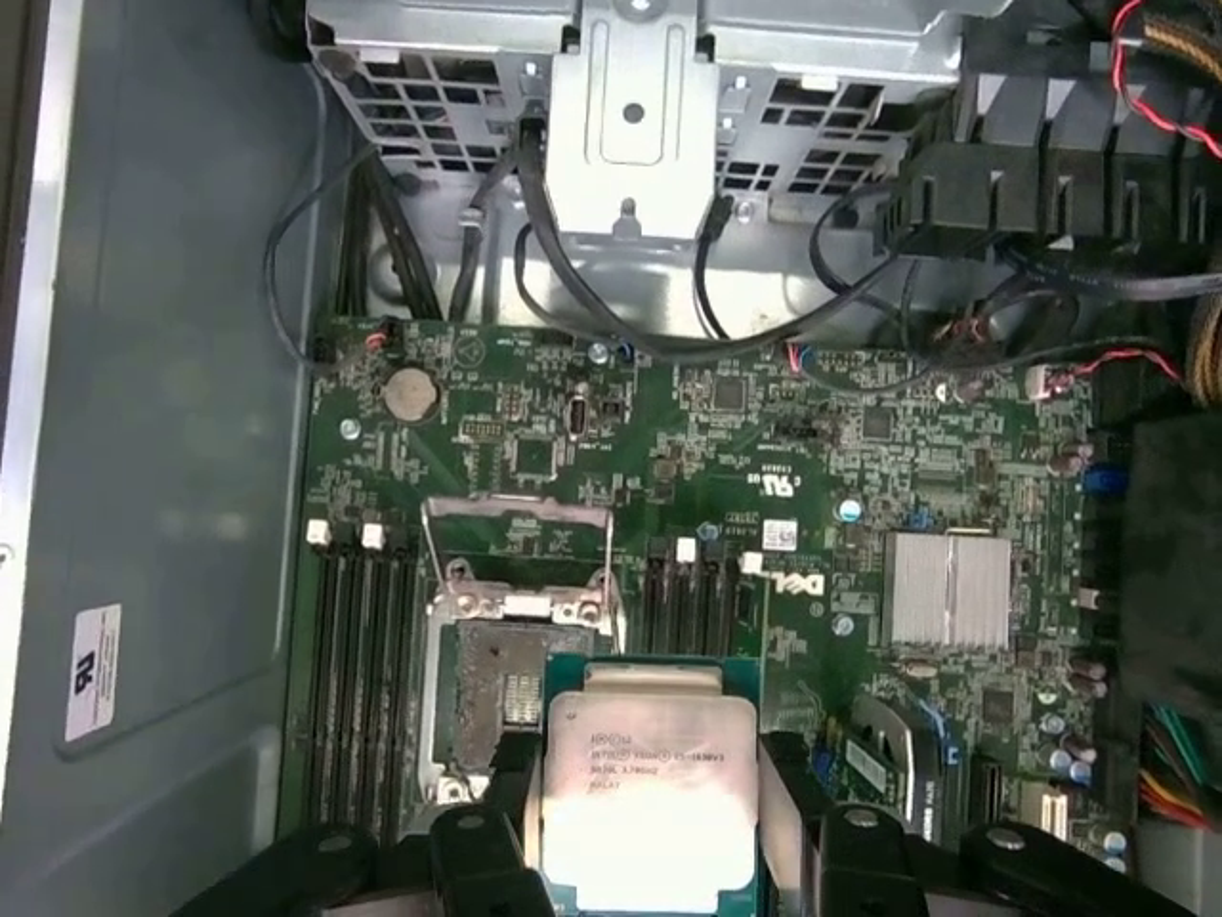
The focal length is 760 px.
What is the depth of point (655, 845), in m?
0.151
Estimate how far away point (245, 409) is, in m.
0.248
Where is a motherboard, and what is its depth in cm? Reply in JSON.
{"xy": [875, 545], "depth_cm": 29.2}
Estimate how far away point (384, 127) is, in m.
0.270
